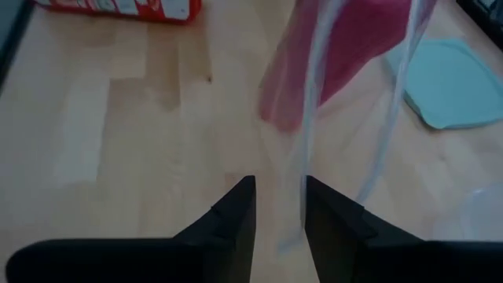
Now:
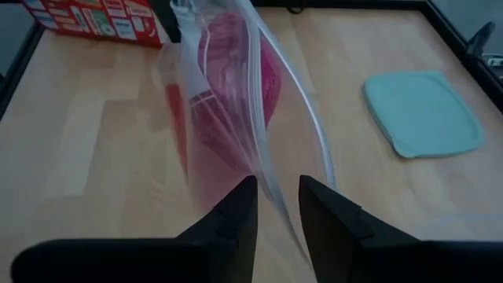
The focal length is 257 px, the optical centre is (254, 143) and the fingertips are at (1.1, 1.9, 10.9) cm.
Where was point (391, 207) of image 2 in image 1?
[424, 180]
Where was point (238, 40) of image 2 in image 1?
out of view
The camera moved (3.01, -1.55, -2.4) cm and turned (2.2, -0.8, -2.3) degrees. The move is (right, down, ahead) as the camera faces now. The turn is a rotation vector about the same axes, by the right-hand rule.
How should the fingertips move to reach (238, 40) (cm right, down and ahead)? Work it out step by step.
Same point in image 1: out of view, so can't triangulate
Estimated depth ≈ 11.5 cm
Right of the camera = (x - centre x) × depth / focal length = (238 - 254) × 11.5 / 257 = -0.7 cm
Down from the camera = (y - centre y) × depth / focal length = (40 - 143) × 11.5 / 257 = -4.6 cm
From the fingertips = (right, down, depth) - fingertips = (-0.7, -4.6, 11.5) - (1.1, 1.9, 10.9) = (-1.8, -6.5, 0.6) cm
Between the fingers? no
